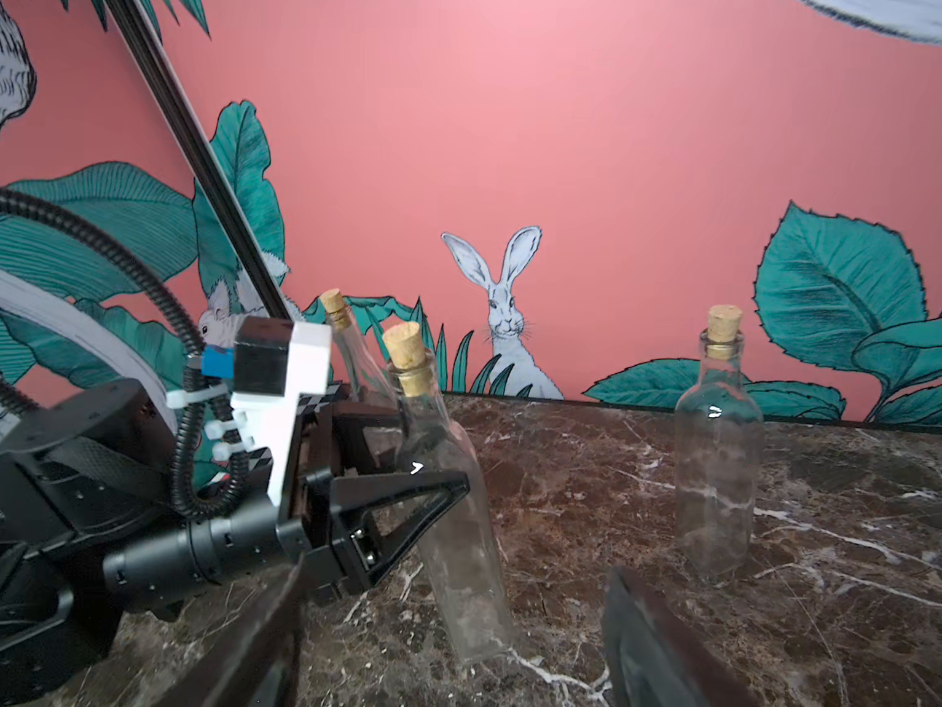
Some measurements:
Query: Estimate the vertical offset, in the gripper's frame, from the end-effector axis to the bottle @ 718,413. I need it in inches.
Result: down: 4.3 in
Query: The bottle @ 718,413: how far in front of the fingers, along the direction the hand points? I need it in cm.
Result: 22.4 cm
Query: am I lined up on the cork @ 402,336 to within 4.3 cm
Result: yep
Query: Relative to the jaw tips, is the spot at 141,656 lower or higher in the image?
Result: lower
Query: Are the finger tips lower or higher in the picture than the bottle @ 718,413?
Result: lower
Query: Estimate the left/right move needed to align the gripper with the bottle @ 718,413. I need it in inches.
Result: right: 8.6 in
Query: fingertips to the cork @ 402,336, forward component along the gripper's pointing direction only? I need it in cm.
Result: 14.5 cm
